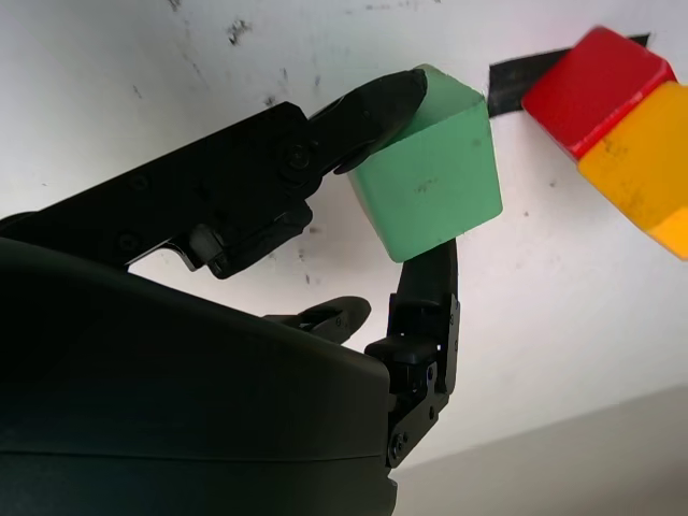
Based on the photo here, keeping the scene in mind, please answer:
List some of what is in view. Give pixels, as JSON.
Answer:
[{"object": "green block", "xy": [430, 183]}]

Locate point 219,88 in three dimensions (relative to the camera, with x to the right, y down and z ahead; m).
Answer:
(-0.055, -0.071, 0.175)

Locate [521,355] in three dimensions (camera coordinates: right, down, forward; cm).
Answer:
(17.2, 9.8, 43.0)

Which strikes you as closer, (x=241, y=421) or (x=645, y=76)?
(x=241, y=421)

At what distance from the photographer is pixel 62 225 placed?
0.065 metres

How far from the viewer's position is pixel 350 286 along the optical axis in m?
0.291

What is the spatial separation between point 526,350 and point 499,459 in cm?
34.1

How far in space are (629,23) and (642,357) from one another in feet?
1.444

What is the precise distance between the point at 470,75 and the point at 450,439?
486mm

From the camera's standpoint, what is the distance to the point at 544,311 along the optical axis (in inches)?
14.82

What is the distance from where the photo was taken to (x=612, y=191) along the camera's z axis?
0.565 ft

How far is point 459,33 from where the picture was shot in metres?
0.185

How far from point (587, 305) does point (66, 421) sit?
0.421 meters

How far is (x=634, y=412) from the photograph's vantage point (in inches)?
26.04

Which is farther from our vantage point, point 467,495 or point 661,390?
point 467,495

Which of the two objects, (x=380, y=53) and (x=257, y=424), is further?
(x=380, y=53)

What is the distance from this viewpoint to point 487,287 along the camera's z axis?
33.0cm

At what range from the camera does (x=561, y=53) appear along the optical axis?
203 mm
